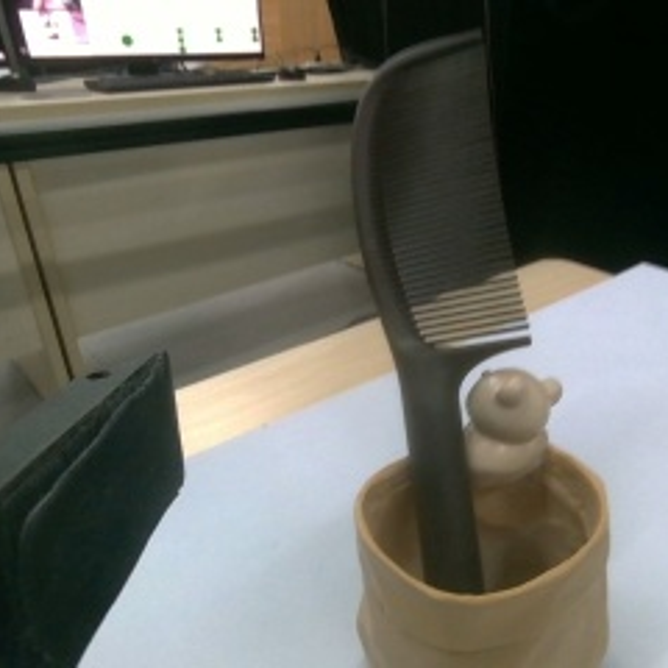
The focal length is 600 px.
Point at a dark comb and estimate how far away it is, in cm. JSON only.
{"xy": [435, 263], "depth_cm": 19.3}
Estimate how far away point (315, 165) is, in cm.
153.4
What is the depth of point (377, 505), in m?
0.18
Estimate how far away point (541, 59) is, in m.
0.97
